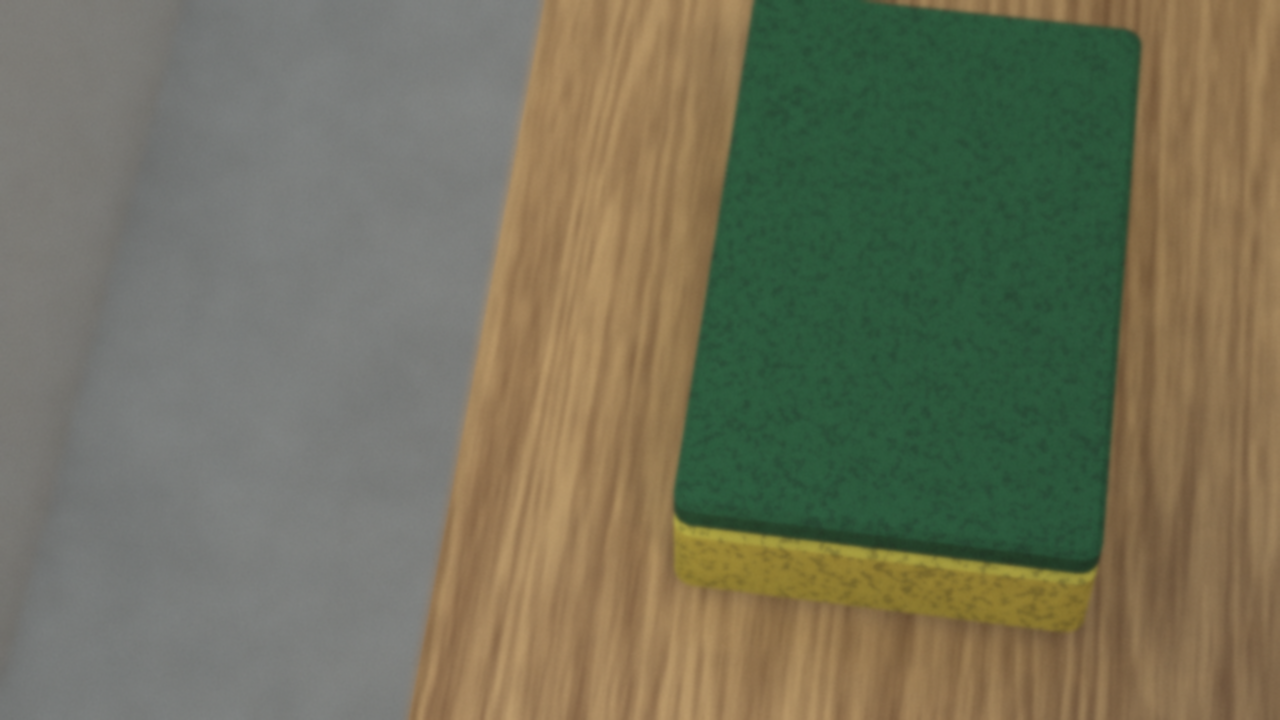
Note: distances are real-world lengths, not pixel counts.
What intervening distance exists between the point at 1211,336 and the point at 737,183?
0.242ft

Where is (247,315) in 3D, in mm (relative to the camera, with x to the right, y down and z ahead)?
(-176, -20, 1328)

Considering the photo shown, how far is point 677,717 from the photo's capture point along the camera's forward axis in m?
0.399

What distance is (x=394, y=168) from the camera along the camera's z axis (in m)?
1.367

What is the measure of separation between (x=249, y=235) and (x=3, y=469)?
0.193 meters

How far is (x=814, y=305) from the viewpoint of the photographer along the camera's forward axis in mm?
403

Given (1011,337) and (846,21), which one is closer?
(1011,337)

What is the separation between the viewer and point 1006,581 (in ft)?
1.286

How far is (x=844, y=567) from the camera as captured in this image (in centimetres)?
39.5

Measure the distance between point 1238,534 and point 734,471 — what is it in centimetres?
7.5

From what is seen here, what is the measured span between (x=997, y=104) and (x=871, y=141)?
19 millimetres

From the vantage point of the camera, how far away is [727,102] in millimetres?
451

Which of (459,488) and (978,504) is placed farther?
(459,488)

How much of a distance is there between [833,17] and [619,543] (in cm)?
8.3

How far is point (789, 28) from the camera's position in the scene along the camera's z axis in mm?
428

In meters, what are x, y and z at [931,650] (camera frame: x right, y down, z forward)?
(0.040, 0.040, 0.403)

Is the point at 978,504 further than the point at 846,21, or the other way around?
the point at 846,21

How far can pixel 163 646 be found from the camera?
1.244 meters

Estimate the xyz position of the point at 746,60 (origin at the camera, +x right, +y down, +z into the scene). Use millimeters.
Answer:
(15, -43, 425)

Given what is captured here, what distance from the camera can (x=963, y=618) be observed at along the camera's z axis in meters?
0.403
